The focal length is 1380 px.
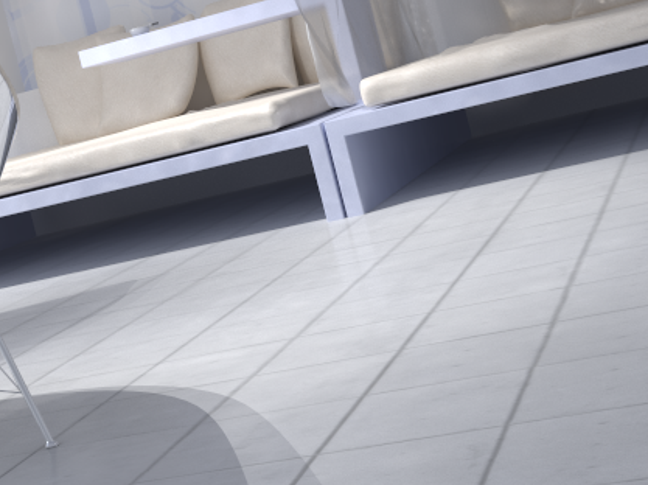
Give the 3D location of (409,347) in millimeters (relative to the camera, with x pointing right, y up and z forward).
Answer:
(135, -164, 2222)

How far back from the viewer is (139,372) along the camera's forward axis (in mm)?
2577

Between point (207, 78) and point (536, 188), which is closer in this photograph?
point (536, 188)

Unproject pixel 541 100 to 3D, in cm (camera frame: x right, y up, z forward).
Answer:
(94, 62, 600)

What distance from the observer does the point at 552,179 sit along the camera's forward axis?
3.89m

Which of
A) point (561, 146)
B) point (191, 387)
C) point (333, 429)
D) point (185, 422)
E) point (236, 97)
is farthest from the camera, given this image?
point (236, 97)

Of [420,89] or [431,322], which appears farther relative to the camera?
[420,89]

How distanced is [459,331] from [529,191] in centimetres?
157

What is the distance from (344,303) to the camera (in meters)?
2.76

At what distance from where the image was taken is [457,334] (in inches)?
87.6

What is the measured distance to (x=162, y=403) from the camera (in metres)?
2.26

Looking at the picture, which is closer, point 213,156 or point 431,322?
point 431,322

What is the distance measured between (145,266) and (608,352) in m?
2.55

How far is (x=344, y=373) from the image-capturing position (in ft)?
7.06

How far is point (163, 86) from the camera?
20.3 feet

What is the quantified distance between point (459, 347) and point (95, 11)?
4914 mm

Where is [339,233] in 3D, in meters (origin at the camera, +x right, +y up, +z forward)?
(0.04, 0.03, 3.87)

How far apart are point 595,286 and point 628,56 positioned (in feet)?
5.67

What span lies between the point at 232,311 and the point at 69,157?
162 cm

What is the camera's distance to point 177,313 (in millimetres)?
3171

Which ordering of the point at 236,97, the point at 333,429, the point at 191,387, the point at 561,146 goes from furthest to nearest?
the point at 236,97
the point at 561,146
the point at 191,387
the point at 333,429

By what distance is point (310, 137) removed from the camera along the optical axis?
165 inches

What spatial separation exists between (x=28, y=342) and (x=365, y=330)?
115 centimetres
